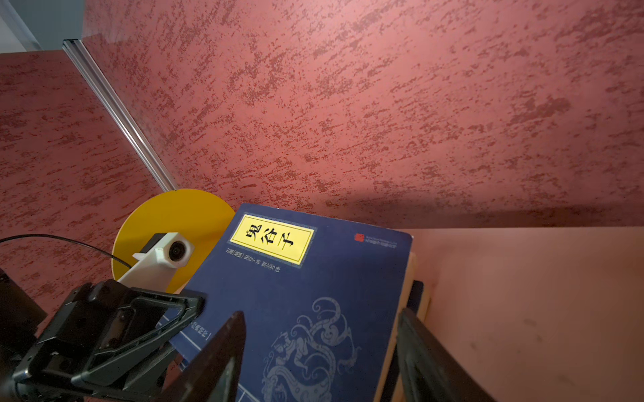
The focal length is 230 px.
Q: Where in 3D space is the navy book, relative to the camera? Use the camera axes x right, y down, z forward and give the answer in meters.
A: (-0.006, 0.051, 0.161)
Q: in camera coordinates (x right, y down, z forward), what is the position of the yellow label? use meters.
A: (-0.033, 0.033, 0.190)
